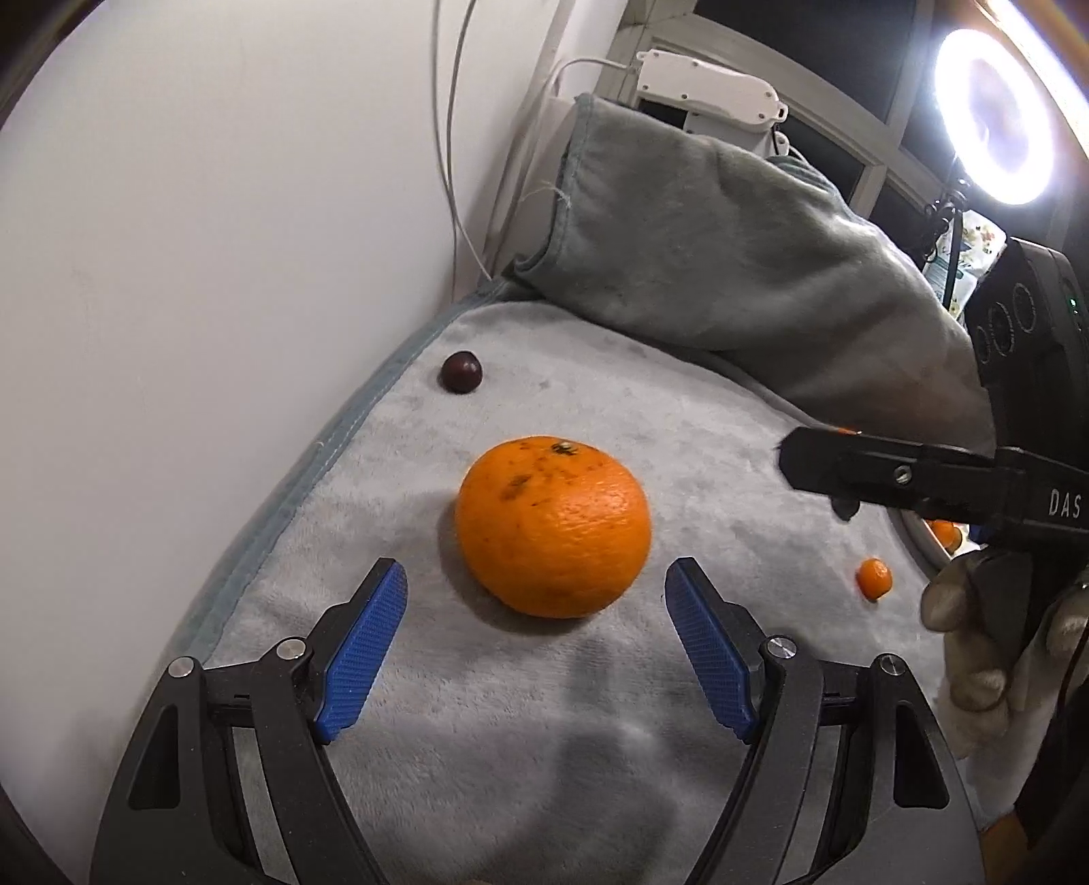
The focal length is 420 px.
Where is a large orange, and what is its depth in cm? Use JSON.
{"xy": [553, 526], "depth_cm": 12.4}
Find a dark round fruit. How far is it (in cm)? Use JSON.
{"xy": [461, 372], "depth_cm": 22.6}
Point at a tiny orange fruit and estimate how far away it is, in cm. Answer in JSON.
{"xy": [873, 577], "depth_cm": 20.0}
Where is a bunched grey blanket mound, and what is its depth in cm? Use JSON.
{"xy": [736, 252], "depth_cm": 28.9}
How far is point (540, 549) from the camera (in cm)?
12.2
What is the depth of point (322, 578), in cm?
13.0
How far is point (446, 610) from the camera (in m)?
0.138
